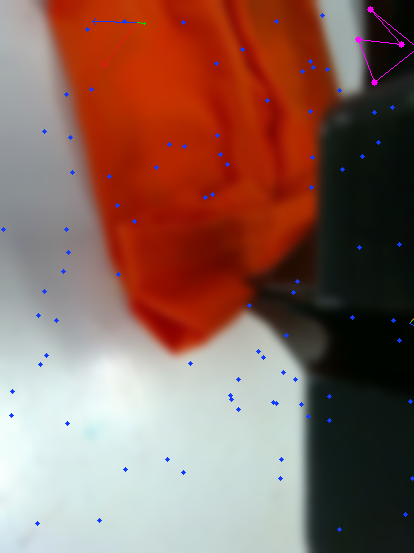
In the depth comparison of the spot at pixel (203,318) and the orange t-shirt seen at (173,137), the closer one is the spot at pixel (203,318).
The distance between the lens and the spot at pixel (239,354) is 18.8 centimeters.
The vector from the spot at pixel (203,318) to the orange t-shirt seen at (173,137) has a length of 9.4 centimeters.
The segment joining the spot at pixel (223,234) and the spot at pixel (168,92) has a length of 8.0 centimeters.
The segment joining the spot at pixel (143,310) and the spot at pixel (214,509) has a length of 10.9 centimeters.
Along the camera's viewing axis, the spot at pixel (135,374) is 14.5 centimeters out.
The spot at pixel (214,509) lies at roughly 16.7 centimeters from the camera.
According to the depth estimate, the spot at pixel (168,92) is 16.3 centimeters from the camera.
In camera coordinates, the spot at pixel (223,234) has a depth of 14.1 centimeters.
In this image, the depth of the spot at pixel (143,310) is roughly 14.2 centimeters.
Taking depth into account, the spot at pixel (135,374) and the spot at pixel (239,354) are 6.4 centimeters apart.
